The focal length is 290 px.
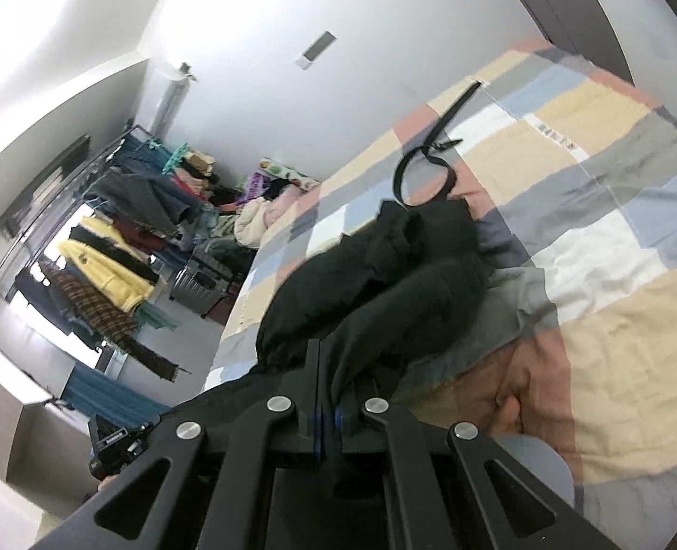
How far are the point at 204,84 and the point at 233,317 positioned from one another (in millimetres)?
1919

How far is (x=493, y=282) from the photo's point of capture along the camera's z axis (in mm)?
383

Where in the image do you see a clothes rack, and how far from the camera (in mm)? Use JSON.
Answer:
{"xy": [106, 254], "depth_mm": 1280}

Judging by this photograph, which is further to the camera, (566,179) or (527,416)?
(566,179)

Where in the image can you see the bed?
[610,207]

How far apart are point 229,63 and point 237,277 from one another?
1.80 m

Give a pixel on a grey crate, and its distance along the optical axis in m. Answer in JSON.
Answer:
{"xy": [200, 287], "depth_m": 2.228}

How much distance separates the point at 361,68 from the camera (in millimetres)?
1622

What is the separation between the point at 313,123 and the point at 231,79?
769mm

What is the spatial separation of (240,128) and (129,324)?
1748 millimetres

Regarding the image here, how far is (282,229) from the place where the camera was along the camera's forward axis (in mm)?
1440

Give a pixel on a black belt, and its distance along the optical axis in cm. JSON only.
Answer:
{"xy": [426, 164], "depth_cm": 76.2}

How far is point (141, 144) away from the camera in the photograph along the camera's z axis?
2.03m

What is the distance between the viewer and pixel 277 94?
184.9cm

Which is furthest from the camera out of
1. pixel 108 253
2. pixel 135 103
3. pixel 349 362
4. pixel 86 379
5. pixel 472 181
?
pixel 135 103

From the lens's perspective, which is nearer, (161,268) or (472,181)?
(472,181)

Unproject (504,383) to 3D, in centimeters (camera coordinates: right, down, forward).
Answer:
(20.7, 13.4, 30.0)

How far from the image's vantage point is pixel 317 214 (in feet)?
3.94

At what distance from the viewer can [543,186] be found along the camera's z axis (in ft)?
1.32

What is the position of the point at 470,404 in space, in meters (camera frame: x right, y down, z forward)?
(0.170, 0.165, 0.319)

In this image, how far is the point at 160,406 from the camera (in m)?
1.85
